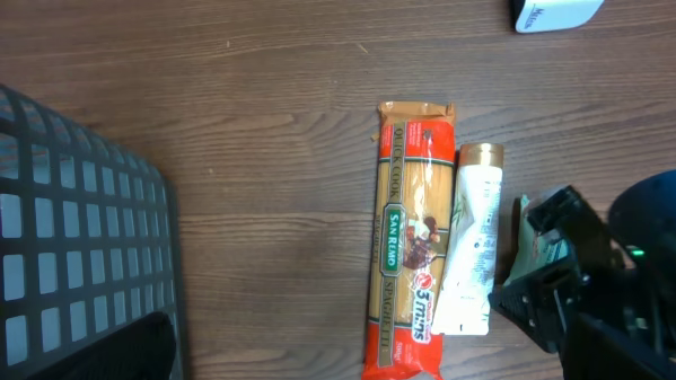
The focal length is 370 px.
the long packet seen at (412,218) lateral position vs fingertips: Right by 5.5 cm
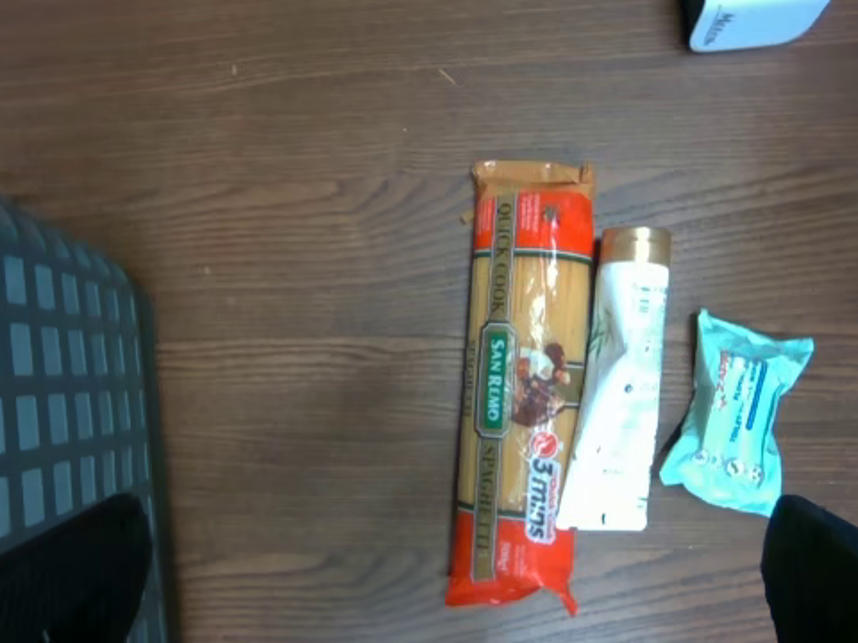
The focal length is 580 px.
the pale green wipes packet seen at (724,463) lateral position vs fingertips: Right by 19.0 cm
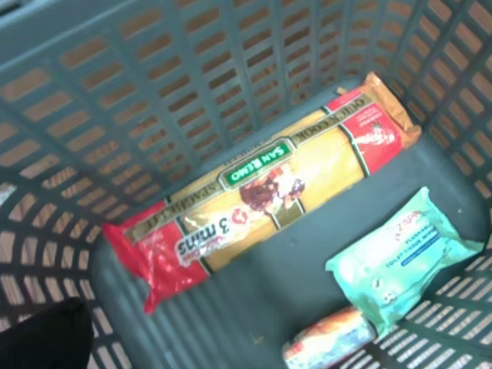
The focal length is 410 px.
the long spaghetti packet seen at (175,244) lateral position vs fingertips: Left by 11.3 cm
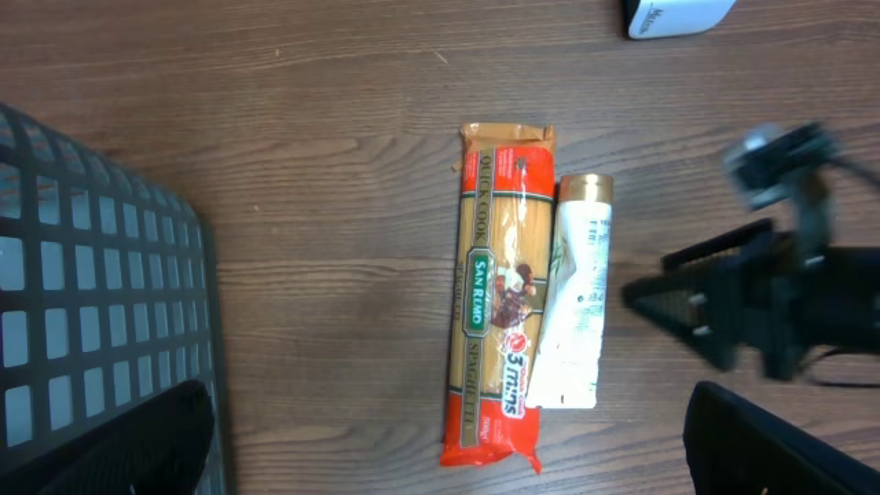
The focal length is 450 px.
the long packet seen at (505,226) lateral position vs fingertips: Right by 5.8 cm
